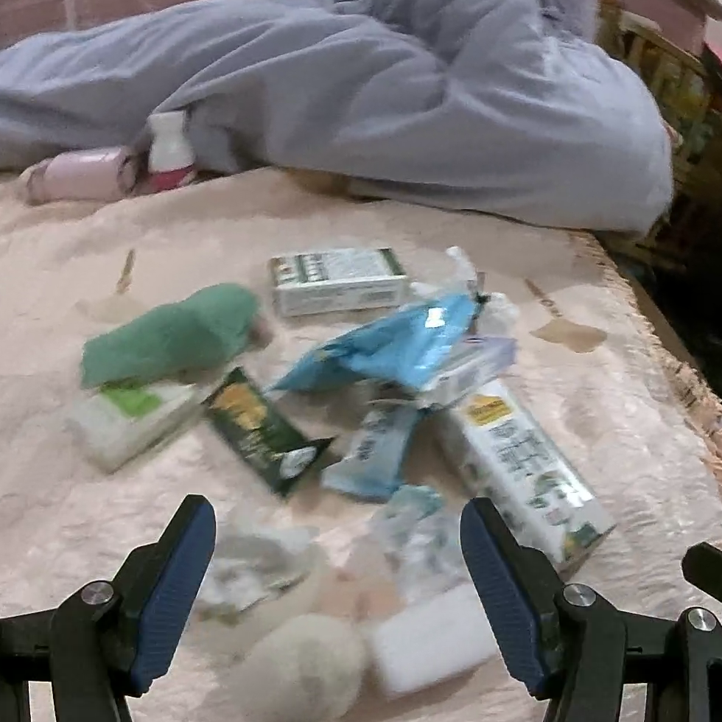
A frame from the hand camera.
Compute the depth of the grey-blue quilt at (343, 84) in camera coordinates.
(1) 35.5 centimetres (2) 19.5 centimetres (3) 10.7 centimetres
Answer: (1)
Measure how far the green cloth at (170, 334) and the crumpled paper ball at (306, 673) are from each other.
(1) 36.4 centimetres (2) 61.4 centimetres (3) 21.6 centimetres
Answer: (3)
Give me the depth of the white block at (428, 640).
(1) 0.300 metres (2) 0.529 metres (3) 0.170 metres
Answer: (3)
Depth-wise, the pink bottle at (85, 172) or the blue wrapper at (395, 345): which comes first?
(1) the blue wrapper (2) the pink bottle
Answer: (1)
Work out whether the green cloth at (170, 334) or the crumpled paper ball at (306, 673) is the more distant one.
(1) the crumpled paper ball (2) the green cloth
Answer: (2)
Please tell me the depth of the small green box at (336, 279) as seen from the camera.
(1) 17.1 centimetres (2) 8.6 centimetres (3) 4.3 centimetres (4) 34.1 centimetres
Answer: (4)
